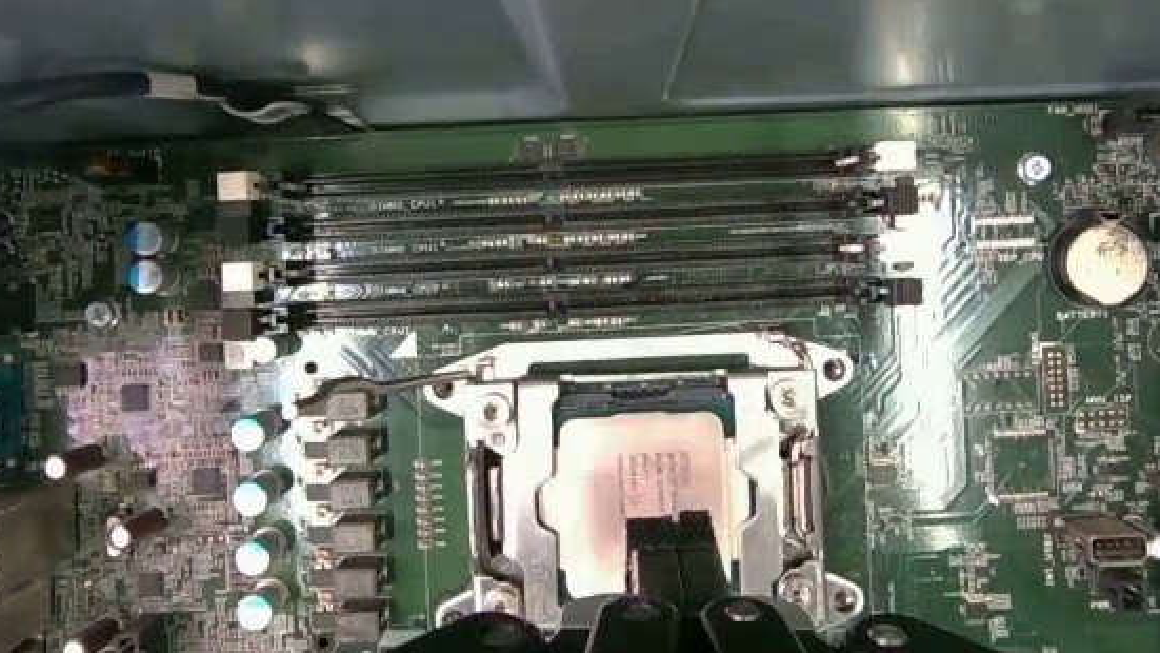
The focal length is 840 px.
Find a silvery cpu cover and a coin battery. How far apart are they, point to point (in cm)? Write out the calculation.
Silvery cpu cover: pixel (805, 487), depth ≈ 19.5 cm
Coin battery: pixel (1106, 258), depth ≈ 19.8 cm
Offset across the image ≈ 9.1 cm
Depth offset = 19.8 - 19.5 = 0.3 cm
Straight-line distance = √(offset across the image² + depth offset²) = √(9.1² + 0.3²) = 9.1 cm
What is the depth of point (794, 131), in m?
0.202
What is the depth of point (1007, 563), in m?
0.202
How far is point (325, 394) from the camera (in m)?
0.200
